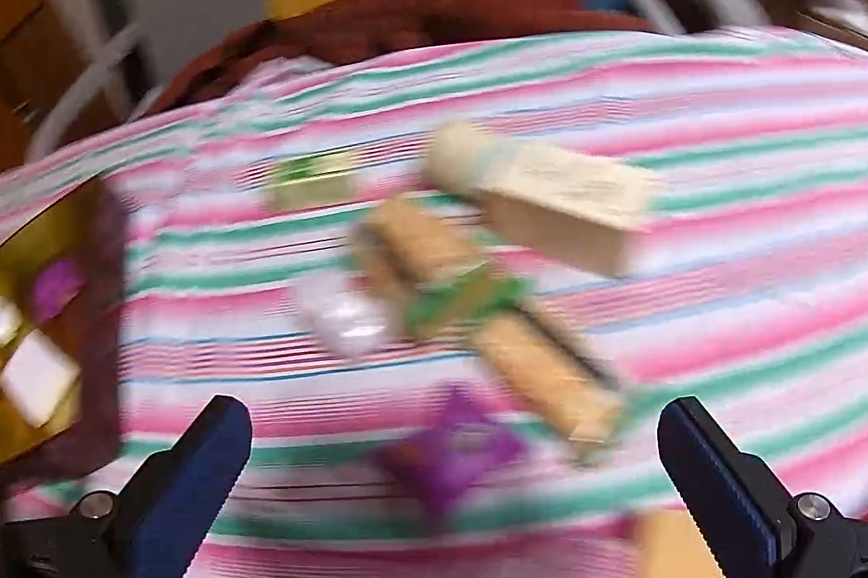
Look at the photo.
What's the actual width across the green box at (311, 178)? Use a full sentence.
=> For the green box at (311, 178), the width is 4.0 cm.
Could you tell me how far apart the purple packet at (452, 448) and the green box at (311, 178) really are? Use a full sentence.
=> Taking depth into account, the purple packet at (452, 448) and the green box at (311, 178) are 22.5 cm apart.
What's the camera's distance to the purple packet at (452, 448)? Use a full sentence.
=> The depth of the purple packet at (452, 448) is 22.8 cm.
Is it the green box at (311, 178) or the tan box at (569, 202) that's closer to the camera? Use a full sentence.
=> In this photo, of the green box at (311, 178) and the tan box at (569, 202), the one closer to the camera is the tan box.
